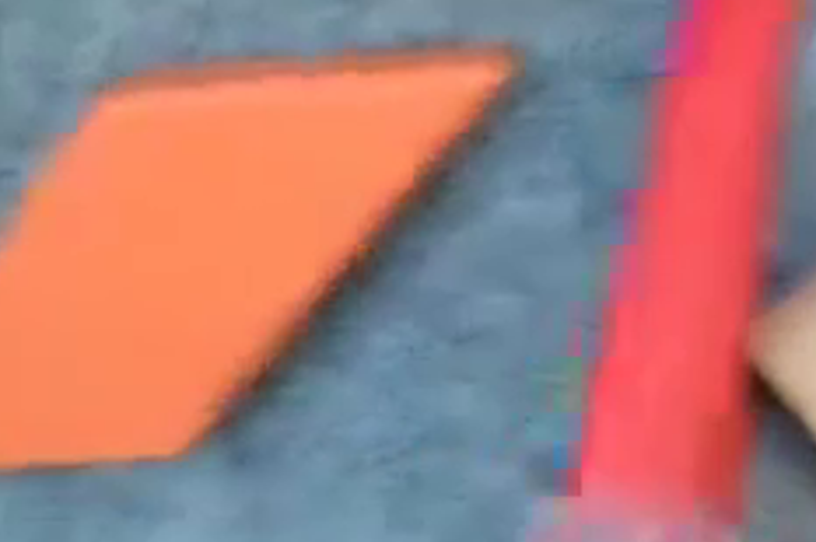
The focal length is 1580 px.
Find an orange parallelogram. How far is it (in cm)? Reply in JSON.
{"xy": [197, 218], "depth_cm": 13.4}
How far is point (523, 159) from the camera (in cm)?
14.2
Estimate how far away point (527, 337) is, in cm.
14.9
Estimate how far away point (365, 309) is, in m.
0.15
